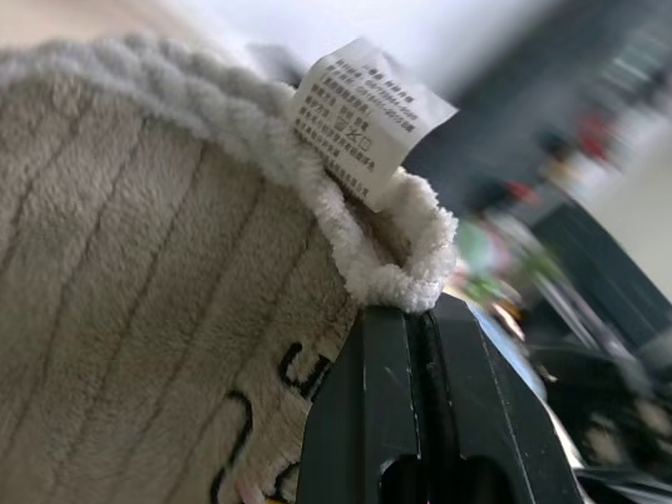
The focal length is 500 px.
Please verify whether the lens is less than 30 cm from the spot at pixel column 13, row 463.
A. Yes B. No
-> A
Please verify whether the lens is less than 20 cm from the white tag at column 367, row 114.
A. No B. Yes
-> B
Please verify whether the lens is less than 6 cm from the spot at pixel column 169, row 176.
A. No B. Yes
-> A
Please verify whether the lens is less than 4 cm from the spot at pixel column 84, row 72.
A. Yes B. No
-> B
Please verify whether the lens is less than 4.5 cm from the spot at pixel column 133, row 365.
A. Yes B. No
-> B
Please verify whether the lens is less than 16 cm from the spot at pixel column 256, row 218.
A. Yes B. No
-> A
